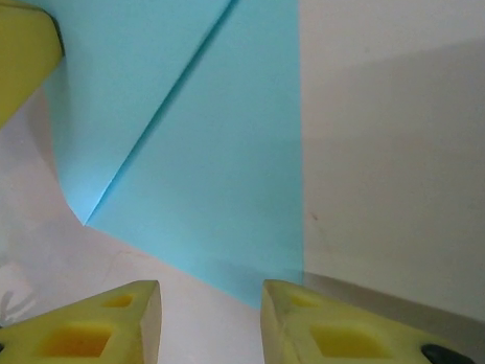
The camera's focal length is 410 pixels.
1. Robot self-check: advance 60 mm in gripper direction; still short of the paper located at (174, 93)?
No.
2. The paper located at (174, 93): how far above or below the gripper axis, as the wrist camera sees it?
Up 40 mm.
3. What's the horizontal offset of the paper located at (174, 93) from the tool tip in this view?
Left 9 mm.
